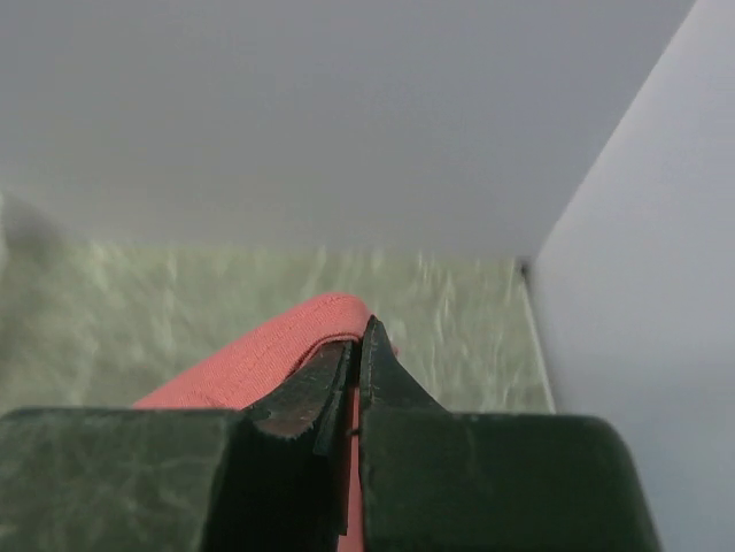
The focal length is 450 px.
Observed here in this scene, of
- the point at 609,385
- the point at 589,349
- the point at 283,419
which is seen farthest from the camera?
the point at 589,349

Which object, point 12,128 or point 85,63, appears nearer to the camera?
point 85,63

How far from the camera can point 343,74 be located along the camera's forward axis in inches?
20.24

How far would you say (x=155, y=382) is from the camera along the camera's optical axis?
62.5 cm

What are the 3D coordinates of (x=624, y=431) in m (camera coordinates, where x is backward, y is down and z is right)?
(-0.522, 0.184, 0.289)

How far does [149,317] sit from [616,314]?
65.6 centimetres

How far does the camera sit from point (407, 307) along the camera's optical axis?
29.24 inches

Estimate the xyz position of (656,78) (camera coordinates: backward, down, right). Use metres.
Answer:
(-0.497, -0.217, 0.312)

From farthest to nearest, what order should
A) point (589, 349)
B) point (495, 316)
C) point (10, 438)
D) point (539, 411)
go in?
point (495, 316) → point (539, 411) → point (589, 349) → point (10, 438)

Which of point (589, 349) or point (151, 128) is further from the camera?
point (589, 349)

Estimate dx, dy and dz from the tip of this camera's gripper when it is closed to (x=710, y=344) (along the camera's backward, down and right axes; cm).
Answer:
(-26.0, 4.6, 31.1)

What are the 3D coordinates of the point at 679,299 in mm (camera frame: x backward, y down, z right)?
(-450, 26, 305)

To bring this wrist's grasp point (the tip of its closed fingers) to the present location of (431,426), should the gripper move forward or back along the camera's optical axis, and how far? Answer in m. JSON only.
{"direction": "back", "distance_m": 0.116}

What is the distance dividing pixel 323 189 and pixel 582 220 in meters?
0.37

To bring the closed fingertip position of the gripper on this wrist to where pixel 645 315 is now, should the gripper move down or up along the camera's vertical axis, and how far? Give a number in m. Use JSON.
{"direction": "down", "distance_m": 0.028}

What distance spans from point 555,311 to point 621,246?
0.18m

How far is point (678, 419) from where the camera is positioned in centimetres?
44.2

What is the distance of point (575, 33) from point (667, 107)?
0.415 feet

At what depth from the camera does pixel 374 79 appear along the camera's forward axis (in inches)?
20.47

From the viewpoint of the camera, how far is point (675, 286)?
45.5 centimetres

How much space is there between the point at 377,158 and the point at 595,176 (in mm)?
299

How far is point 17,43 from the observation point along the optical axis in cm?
47.9

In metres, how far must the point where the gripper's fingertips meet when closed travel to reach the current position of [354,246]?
0.60

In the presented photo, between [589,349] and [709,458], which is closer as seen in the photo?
[709,458]

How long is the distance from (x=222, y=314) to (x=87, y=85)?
350 mm

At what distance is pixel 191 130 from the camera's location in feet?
1.86

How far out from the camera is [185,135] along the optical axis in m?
0.57
